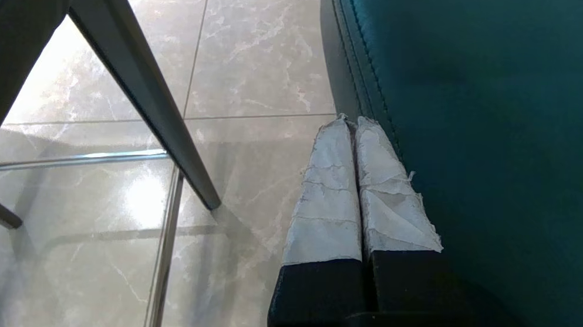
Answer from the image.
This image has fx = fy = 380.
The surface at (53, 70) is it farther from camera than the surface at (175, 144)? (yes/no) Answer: yes
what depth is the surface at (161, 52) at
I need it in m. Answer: That's 1.066 meters.
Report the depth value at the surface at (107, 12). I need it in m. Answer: Somewhere near 0.394 meters.
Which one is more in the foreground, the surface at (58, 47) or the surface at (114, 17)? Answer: I'd say the surface at (114, 17).
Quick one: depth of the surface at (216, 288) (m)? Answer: I'd estimate 0.717 meters.
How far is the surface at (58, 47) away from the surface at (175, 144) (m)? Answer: I'd say 0.742 meters.
